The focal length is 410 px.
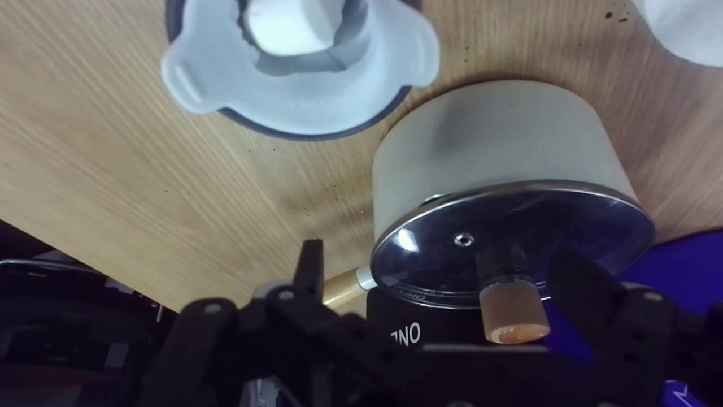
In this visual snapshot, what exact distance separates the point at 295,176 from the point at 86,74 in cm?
15.3

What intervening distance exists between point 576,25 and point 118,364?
1.555 metres

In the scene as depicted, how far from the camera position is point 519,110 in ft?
0.785

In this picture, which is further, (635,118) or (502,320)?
(635,118)

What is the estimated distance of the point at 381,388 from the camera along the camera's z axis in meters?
0.078

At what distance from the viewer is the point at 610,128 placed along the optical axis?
0.955ft

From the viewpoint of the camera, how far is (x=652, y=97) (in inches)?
10.54

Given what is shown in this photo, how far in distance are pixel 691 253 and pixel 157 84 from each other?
0.495 m

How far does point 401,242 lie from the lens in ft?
0.794

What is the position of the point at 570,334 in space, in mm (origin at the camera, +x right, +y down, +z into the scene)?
(222, 137, 441)

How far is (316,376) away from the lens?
9.7cm

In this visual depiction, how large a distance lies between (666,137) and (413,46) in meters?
0.258

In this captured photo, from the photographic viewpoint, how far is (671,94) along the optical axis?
0.265 m

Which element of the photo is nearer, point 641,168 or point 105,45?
point 105,45

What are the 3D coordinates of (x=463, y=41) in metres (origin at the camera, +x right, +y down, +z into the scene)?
(0.058, -0.093, 0.234)

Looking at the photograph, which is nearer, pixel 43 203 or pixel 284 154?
pixel 284 154

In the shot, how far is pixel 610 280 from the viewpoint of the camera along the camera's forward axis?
128mm
